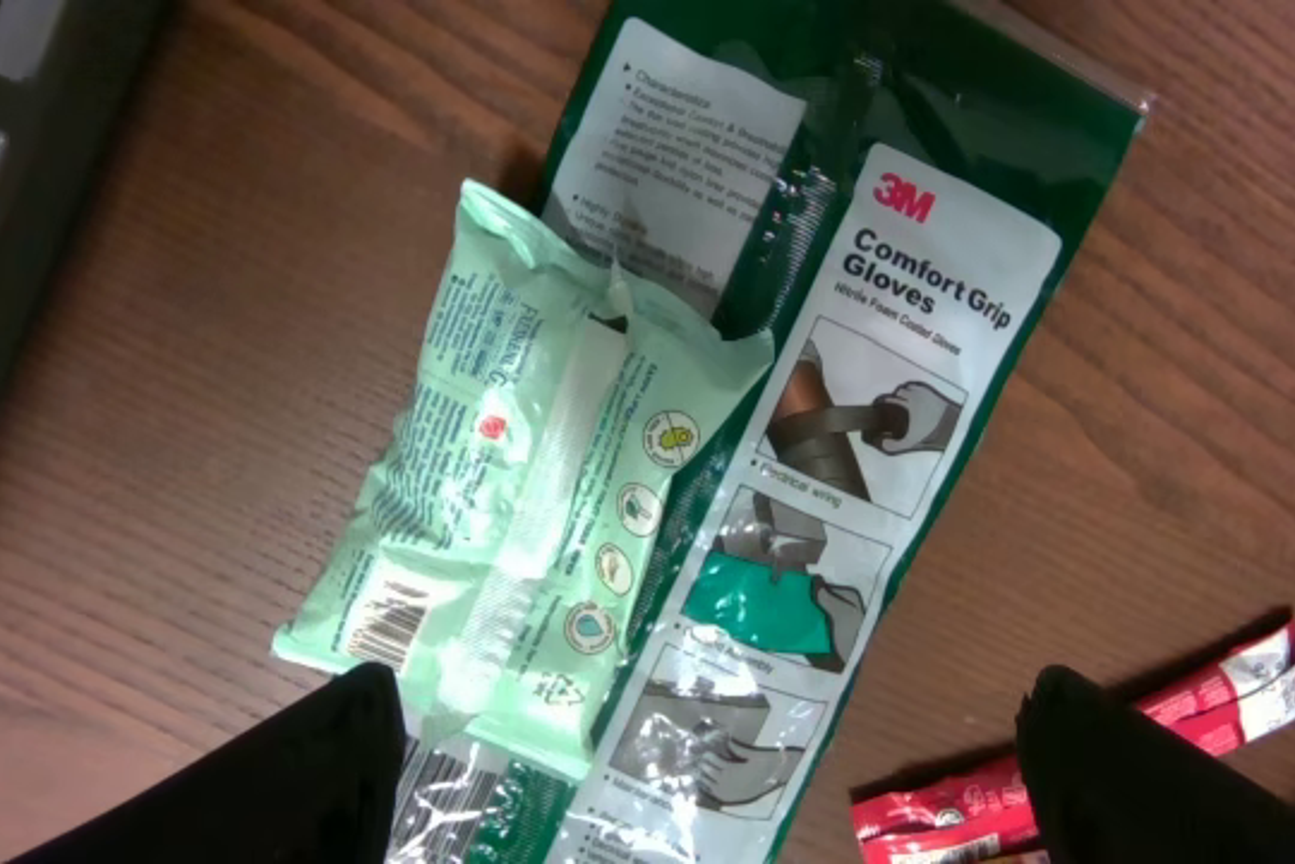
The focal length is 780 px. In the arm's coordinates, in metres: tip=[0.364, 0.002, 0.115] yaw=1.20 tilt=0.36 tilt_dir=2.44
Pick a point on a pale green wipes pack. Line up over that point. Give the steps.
Pale green wipes pack: pixel (581, 387)
Spot straight below the gripper: (656, 534)
Offset right in the picture ≈ -0.017 m
Offset up in the picture ≈ 0.034 m
Picture right, in the arm's axes = (cos(yaw), sin(yaw)) = (cos(1.20), sin(1.20)) = (0.362, 0.932)
Picture up, in the arm's axes = (-sin(yaw), cos(yaw)) = (-0.932, 0.362)
Move = offset right * picture right + offset up * picture up = -0.017 * (0.362, 0.932) + 0.034 * (-0.932, 0.362) = (-0.038, -0.004) m
Goal = tip + move = (0.364, 0.002) + (-0.038, -0.004) = (0.326, -0.002) m
Distance to move = sqrt((-0.038)^2 + (-0.004)^2) = 0.038 m
Lined up already (within 0.02 m)? 0.038 >= 0.02, so no
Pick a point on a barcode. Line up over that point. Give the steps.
Barcode: pixel (394, 610)
Spot straight below the gripper: (656, 534)
Offset right in the picture ≈ -0.062 m
Offset up in the picture ≈ -0.020 m
Picture right, in the arm's axes = (cos(yaw), sin(yaw)) = (cos(1.20), sin(1.20)) = (0.362, 0.932)
Picture up, in the arm's axes = (-sin(yaw), cos(yaw)) = (-0.932, 0.362)
Move = offset right * picture right + offset up * picture up = -0.062 * (0.362, 0.932) + (-0.020) * (-0.932, 0.362) = (-0.004, -0.065) m
Goal = tip + move = (0.364, 0.002) + (-0.004, -0.065) = (0.360, -0.063) m
Distance to move = sqrt((-0.004)^2 + (-0.065)^2) = 0.065 m
Lined up already (within 0.02 m)? 0.065 >= 0.02, so no
